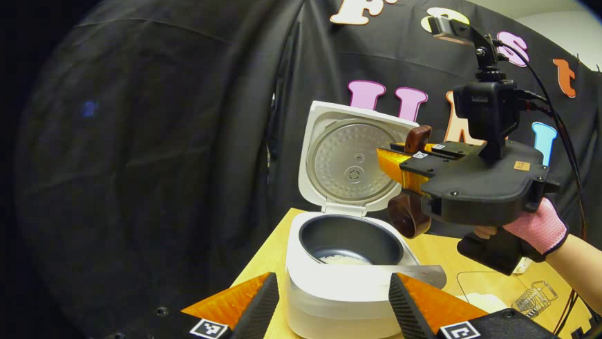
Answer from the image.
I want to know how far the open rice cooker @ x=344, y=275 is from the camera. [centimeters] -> Approximately 21.5 centimeters.
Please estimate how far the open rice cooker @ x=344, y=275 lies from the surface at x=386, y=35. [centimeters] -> Somewhere around 92.3 centimeters.
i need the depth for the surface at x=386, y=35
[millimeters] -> That's 683 millimeters.
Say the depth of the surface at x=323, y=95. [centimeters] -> It's roughly 80.0 centimeters from the lens.
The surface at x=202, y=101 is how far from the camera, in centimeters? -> Close to 53.8 centimeters.
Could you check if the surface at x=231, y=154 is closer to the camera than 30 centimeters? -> No.
